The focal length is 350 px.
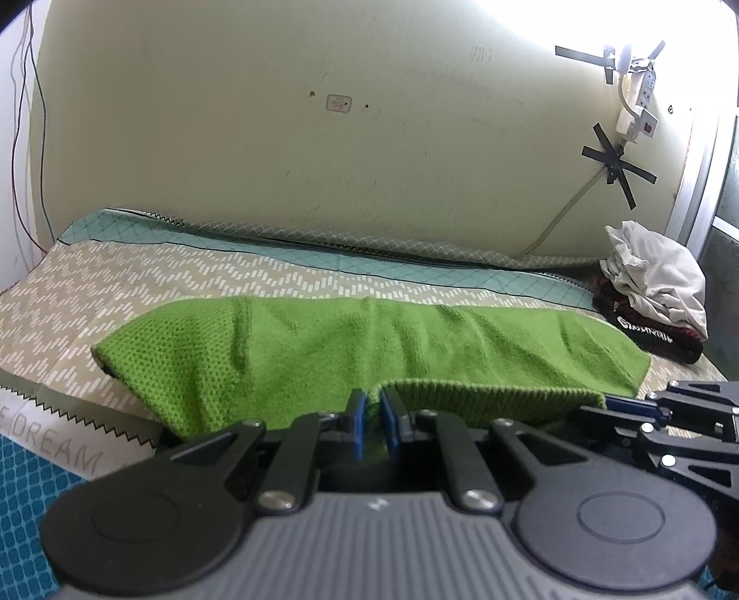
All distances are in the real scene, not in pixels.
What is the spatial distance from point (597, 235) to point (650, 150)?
0.220 meters

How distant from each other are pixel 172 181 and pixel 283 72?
0.721ft

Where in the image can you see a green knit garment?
(351, 351)

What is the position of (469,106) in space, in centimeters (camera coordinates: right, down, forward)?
(13.0, -29.5, 42.3)

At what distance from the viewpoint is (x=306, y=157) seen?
0.436 metres

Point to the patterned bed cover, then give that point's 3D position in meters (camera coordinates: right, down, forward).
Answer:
[139, 277], at (-0.254, -0.037, 0.304)

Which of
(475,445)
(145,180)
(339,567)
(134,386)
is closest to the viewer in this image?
(339,567)

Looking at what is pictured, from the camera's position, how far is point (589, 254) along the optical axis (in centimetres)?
57.5

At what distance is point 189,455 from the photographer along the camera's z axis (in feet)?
0.231

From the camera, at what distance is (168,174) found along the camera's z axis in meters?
0.408

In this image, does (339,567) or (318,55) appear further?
(318,55)

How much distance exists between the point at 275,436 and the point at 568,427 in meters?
0.143

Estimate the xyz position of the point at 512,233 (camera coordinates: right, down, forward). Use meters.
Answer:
(0.224, -0.132, 0.538)

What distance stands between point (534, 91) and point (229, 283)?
0.504 meters

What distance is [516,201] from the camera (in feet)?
1.668

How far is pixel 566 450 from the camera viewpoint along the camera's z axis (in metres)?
0.073

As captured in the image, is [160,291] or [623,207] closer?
[160,291]

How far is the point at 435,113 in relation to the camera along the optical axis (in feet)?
1.394

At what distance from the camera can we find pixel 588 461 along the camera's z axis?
65mm
